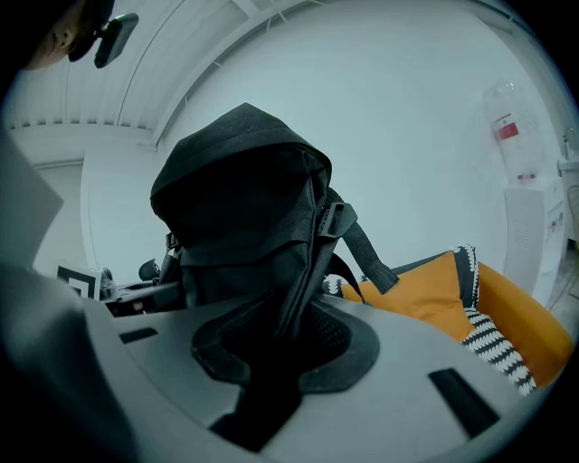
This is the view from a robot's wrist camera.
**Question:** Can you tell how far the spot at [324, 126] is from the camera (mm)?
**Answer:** 573 mm from the camera.

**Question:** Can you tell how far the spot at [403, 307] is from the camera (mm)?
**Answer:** 375 mm from the camera.

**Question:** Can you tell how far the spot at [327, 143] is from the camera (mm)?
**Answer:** 587 mm from the camera.

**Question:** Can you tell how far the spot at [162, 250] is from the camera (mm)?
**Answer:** 1188 mm from the camera.

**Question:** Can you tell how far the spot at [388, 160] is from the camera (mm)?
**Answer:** 492 mm from the camera.

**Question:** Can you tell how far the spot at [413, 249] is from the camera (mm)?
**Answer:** 504 mm from the camera.

